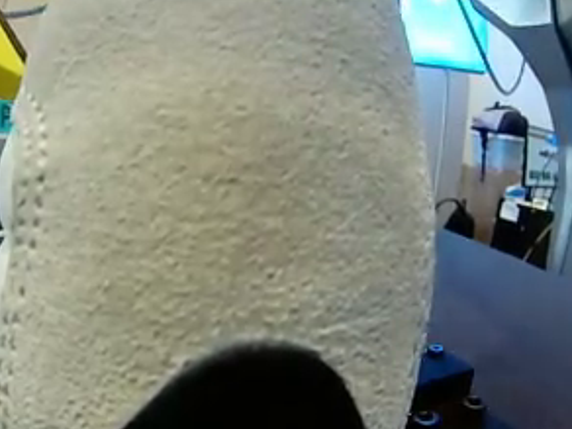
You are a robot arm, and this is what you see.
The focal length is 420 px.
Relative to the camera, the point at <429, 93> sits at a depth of 238.8 centimeters.
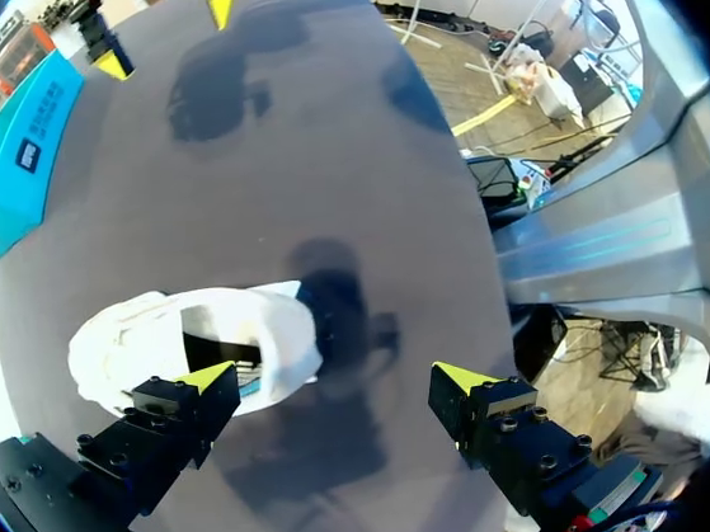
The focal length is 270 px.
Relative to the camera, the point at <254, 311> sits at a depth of 13.9 centimeters.
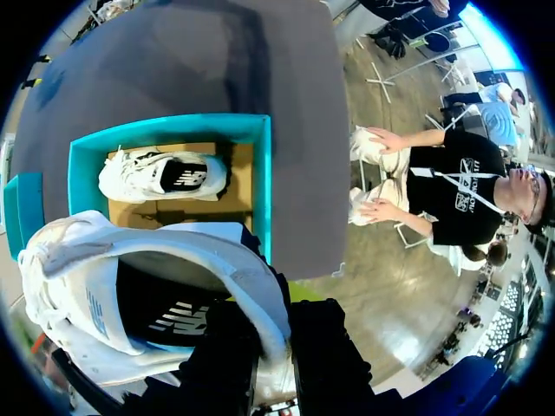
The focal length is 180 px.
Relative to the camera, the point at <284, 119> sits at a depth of 37.1 centimeters.
